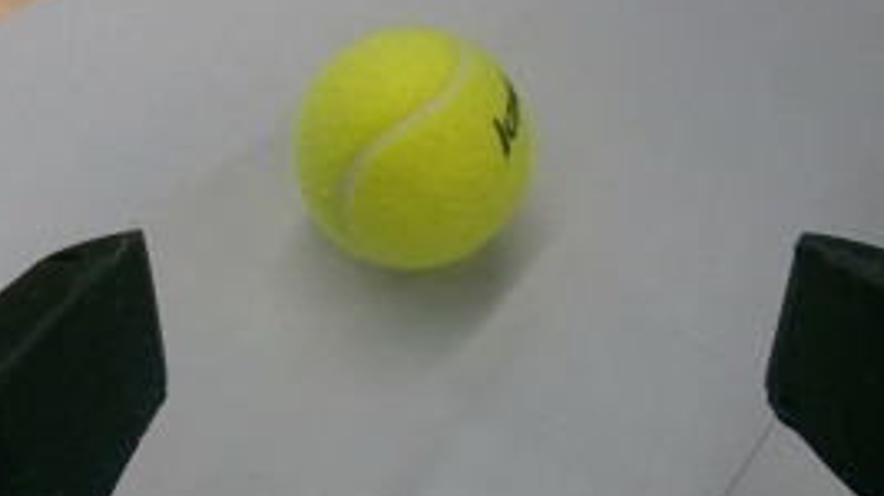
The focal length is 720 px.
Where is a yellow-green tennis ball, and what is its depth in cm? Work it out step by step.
Position in the image: (412, 140)
Edges: (412, 28), (412, 266)
Apparent span = 266 - 28 = 238 px
True span ≈ 6.1 cm
Depth = focal length × true span / apparent span = 720 × 6.1 / 238 = 18.5 cm
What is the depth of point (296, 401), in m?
0.203
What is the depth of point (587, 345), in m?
0.216
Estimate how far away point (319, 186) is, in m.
0.188
